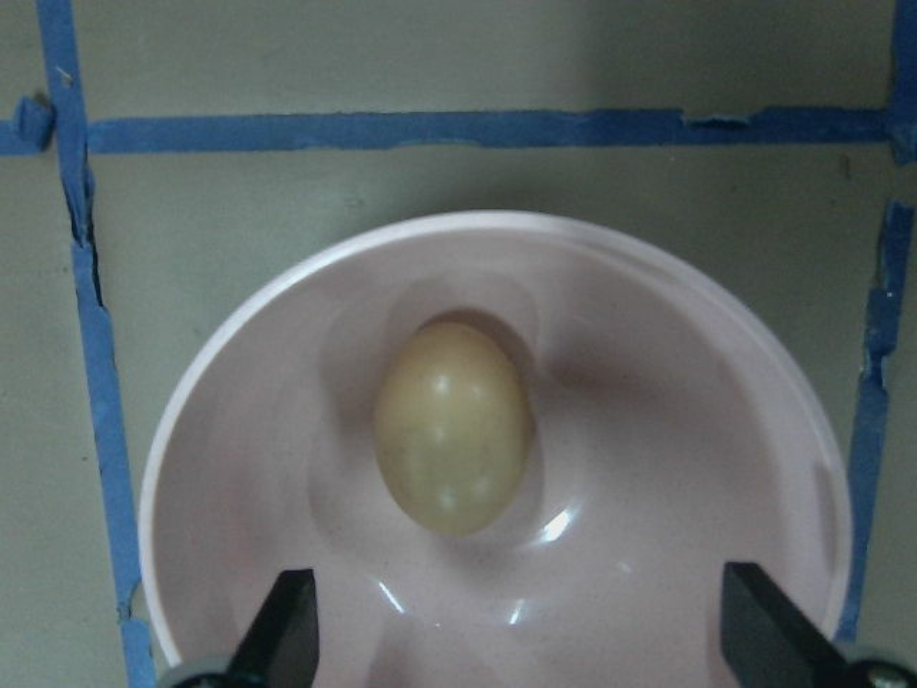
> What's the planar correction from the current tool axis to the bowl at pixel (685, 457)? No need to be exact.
5 centimetres to the right, 3 centimetres up.
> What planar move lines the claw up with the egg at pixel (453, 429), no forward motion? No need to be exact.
1 centimetre to the left, 4 centimetres up.
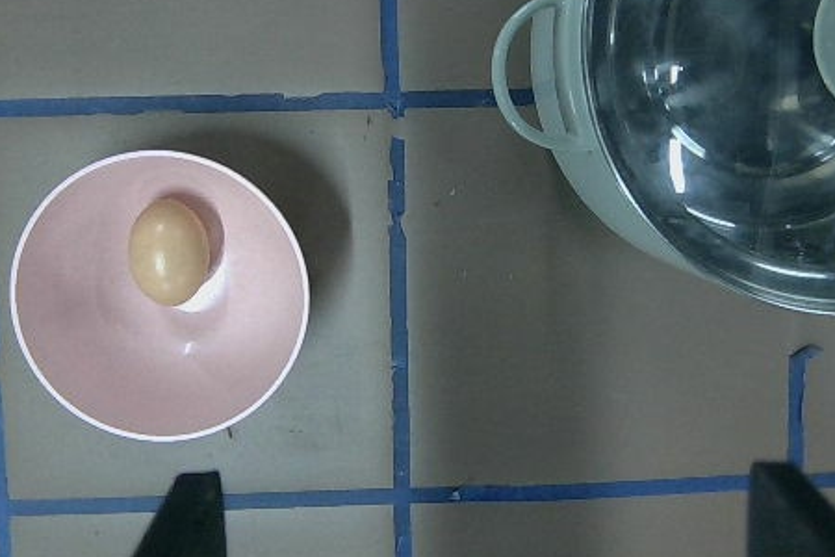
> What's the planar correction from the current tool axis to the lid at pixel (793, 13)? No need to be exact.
18 centimetres to the right, 11 centimetres up.
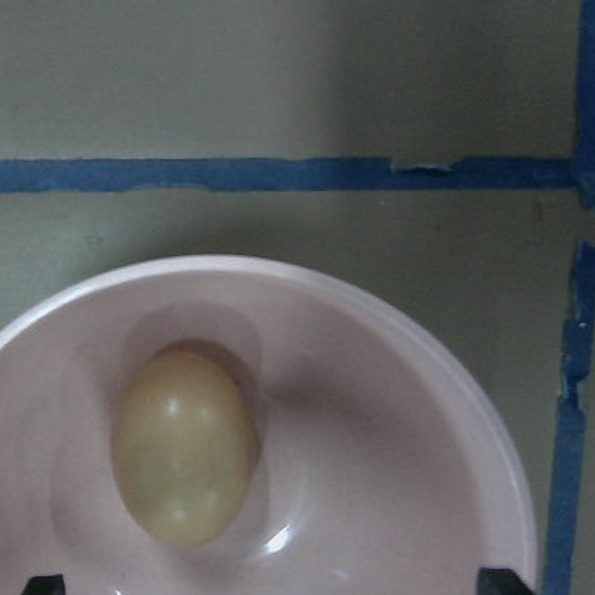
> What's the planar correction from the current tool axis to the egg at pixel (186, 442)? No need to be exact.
2 centimetres to the left, 3 centimetres up.
